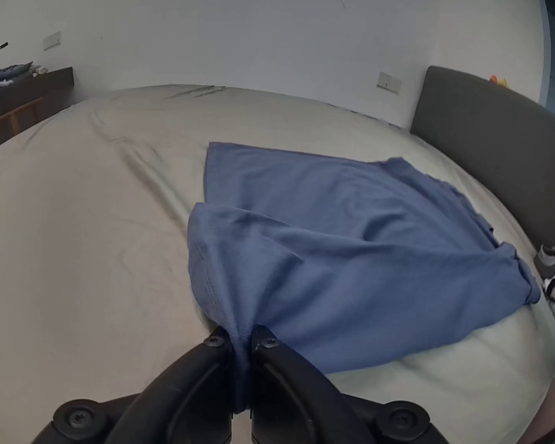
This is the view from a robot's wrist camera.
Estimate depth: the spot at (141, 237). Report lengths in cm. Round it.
Maybe 19 centimeters.
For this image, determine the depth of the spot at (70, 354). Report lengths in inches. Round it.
Close to 4 inches.
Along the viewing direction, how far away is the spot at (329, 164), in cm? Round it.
It's roughly 39 centimeters from the lens.
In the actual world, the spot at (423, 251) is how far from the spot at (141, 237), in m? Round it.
~0.31 meters
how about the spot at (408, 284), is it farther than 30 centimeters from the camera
No.
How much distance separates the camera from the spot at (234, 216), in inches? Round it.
8 inches or so.
